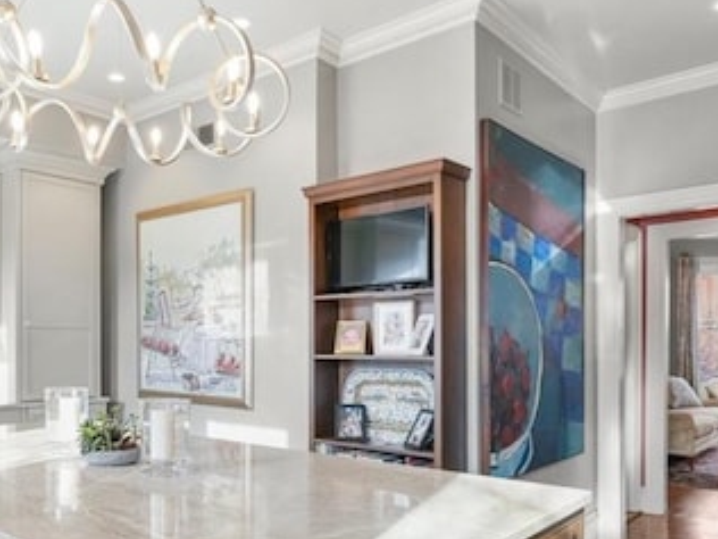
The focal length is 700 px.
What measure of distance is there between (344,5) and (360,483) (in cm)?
263

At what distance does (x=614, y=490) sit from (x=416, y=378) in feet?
6.78

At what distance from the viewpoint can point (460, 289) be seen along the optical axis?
3.64m

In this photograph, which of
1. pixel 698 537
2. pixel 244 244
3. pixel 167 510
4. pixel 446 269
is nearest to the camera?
pixel 167 510

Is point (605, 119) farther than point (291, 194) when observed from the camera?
Yes

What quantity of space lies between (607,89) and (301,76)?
2222 millimetres

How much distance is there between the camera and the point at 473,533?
4.84 ft

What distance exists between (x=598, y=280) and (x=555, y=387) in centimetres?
107

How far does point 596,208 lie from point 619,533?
7.14 ft

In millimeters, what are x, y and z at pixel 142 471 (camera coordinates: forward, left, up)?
(1939, 640, -599)

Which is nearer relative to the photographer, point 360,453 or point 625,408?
point 360,453

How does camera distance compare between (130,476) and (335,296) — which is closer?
(130,476)

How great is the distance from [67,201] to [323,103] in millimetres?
1952

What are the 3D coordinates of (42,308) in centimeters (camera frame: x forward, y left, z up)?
(440, 214, -25)

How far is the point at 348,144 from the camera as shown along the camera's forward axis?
4.13 m

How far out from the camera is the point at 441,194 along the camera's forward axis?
352 cm

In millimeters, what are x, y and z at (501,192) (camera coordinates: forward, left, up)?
(3861, -687, 376)

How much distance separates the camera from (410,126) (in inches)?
155

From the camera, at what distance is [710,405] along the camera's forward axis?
31.6ft

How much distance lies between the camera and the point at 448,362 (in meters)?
3.51

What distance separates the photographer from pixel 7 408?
4.11 metres

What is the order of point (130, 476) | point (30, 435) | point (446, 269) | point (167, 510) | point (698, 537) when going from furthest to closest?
point (698, 537), point (446, 269), point (30, 435), point (130, 476), point (167, 510)

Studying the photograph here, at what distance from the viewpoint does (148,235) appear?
471 centimetres
